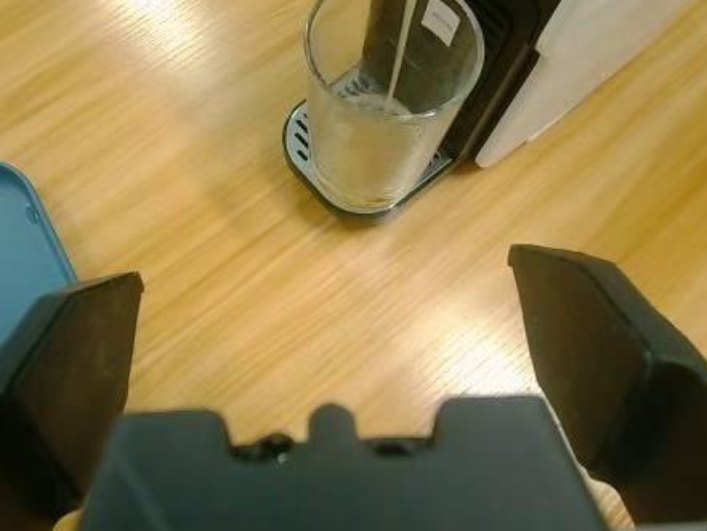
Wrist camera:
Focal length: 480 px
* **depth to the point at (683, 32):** 37.5 centimeters.
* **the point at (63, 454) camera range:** 7.6 centimeters.
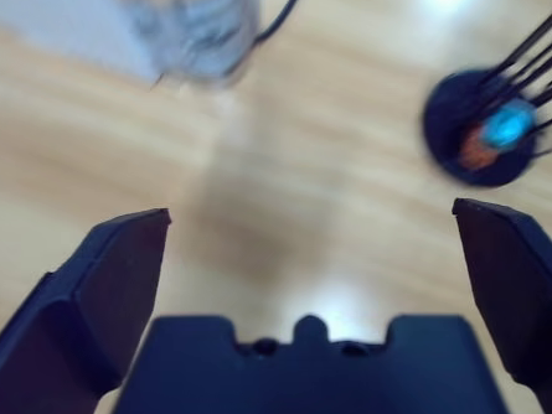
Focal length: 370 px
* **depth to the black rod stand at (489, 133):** 25.6 centimeters.
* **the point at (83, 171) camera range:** 32.2 centimeters.
